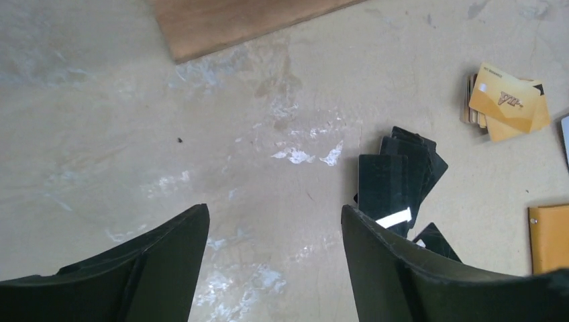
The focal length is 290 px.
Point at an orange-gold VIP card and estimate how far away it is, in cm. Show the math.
Location: (504, 98)
Opposite edges: (498, 121), (515, 77)
Size in the image = √((515 - 498)² + (121 - 77)²) = 47 px
Physical size ≈ 5.5 cm
Depth = focal length × physical size / size in the image = 290 × 5.5 / 47 = 33.9 cm
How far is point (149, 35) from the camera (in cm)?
26.1
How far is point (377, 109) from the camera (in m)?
0.31
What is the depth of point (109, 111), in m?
0.25
